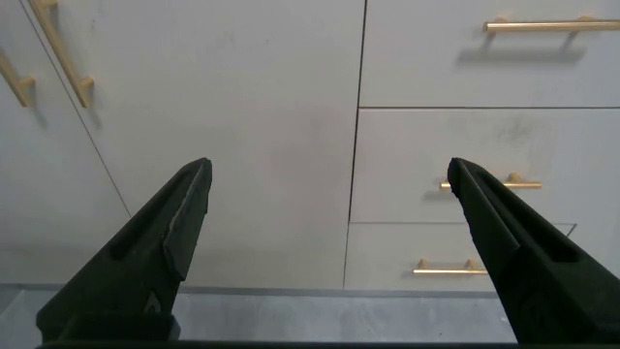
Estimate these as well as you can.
Query: From where this photo was taken, how far away is the drawers at (494, 141)? Answer in a sentence.
Result: The z-distance from the camera to the drawers at (494, 141) is 43.1 cm.
Query: How much farther from the viewer is the surface at (58, 210) than the surface at (259, 48)? Answer in a sentence.
Result: Along the optical axis, the surface at (58, 210) is offset behind the surface at (259, 48) by 20.0 cm.
Query: Give the depth of the surface at (293, 205) relative to the camera. Answer in a sentence.
Result: Relative to the camera, the surface at (293, 205) sits at a depth of 51.5 cm.
Query: camera to the surface at (567, 118) distance pls
Answer in a sentence.
Result: Looking through the camera, the surface at (567, 118) is about 41.0 cm away.
Query: is the camera less than 90 cm away from the surface at (148, 142)
Result: Yep.
